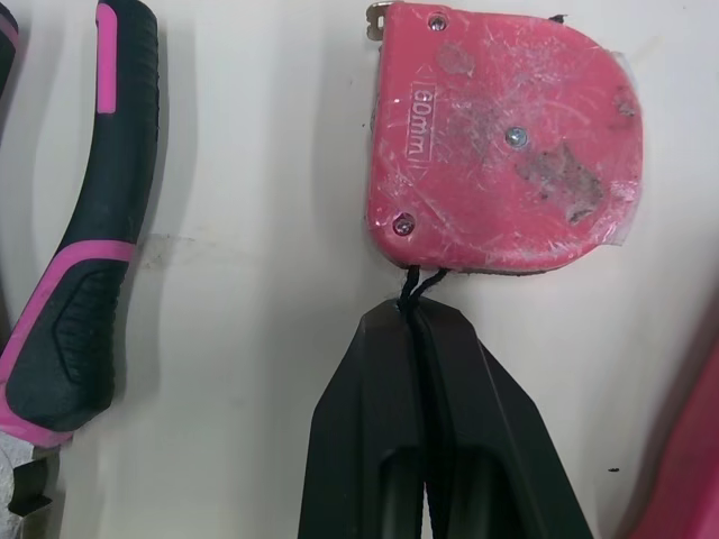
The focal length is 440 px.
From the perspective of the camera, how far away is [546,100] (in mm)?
94

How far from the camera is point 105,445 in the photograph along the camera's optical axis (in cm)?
9.9

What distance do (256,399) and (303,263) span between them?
33mm

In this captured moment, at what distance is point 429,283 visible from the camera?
0.334 ft

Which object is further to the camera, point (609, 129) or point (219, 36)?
point (219, 36)

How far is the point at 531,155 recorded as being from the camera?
9.2cm

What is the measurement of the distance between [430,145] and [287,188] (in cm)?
3.8

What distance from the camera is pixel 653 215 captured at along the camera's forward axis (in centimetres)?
10.6

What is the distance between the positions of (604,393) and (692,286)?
0.034 m

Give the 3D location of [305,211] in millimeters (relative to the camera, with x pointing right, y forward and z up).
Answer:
(-14, 108, 14)

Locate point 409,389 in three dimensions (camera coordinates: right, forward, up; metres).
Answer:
(0.007, 0.065, -0.018)

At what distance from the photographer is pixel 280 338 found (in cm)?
10.3

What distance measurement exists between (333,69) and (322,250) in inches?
1.89

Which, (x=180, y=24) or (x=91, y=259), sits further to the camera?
(x=180, y=24)

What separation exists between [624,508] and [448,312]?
0.206ft

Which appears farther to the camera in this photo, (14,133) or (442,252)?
(14,133)

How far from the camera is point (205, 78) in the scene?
0.372 ft

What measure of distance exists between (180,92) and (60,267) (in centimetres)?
5.2

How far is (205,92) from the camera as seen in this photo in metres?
0.113

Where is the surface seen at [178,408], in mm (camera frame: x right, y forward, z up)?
(-43, 101, -32)

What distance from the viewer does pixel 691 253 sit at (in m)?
0.105
